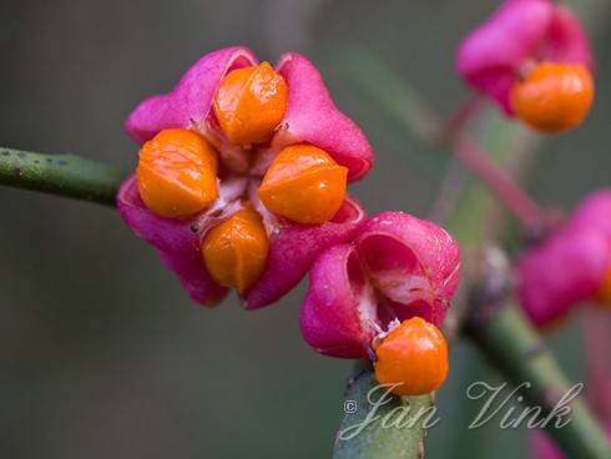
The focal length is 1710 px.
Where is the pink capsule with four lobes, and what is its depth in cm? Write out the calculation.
Position in the image: (245, 173)
Endpoints: (212, 303), (284, 54)
Span in pixels = sqrt((284 - 212)^2 + (303 - 54)^2) = 259 px
True span ≈ 1.4 cm
Distance from the camera = focal length * true span / span in pixels = 1710 * 1.4 / 259 = 9.2 cm
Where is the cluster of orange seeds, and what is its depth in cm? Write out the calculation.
Position in the image: (201, 180)
Endpoints: (203, 262), (283, 80)
Span in pixels = sqrt((283 - 203)^2 + (262 - 80)^2) = 199 px
True span ≈ 1.1 cm
Distance from the camera = focal length * true span / span in pixels = 1710 * 1.1 / 199 = 9.5 cm
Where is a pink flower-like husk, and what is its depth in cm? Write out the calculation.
Position in the image: (292, 127)
Endpoints: (145, 100), (362, 132)
Span in pixels = sqrt((362 - 145)^2 + (132 - 100)^2) = 219 px
True span ≈ 1.2 cm
Distance from the camera = focal length * true span / span in pixels = 1710 * 1.2 / 219 = 9.4 cm
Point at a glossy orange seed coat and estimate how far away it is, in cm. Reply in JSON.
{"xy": [177, 173], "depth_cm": 9.3}
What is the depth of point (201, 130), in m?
0.095
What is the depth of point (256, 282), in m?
0.095
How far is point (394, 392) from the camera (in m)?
0.091
